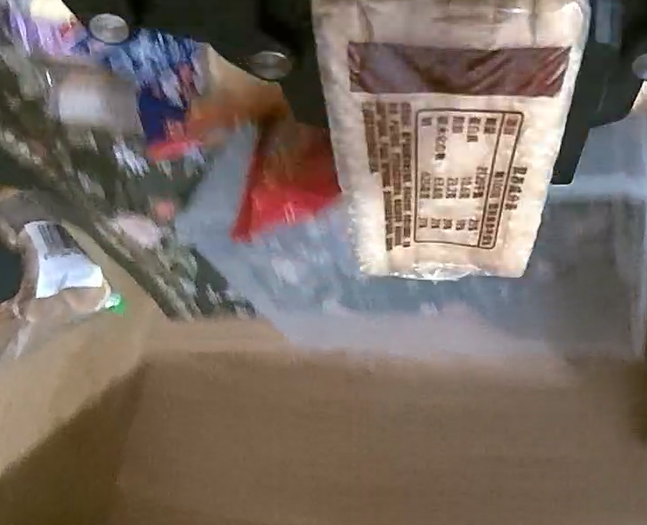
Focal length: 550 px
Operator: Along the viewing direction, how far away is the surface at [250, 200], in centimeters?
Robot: 26.0 cm
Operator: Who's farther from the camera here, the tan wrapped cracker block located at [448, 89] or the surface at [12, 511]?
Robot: the surface at [12, 511]
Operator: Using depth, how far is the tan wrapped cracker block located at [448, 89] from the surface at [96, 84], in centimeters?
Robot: 27.4 cm
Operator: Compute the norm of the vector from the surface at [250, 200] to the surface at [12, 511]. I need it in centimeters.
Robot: 37.3 cm
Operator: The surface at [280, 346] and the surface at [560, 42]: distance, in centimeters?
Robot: 47.9 cm
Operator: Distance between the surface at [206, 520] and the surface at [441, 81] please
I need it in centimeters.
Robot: 47.0 cm
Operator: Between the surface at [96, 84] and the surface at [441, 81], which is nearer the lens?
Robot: the surface at [441, 81]
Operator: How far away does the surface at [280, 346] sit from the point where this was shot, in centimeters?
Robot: 52.5 cm
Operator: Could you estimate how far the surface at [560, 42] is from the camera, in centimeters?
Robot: 6.5 cm
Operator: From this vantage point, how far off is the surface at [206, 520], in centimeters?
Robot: 44.8 cm
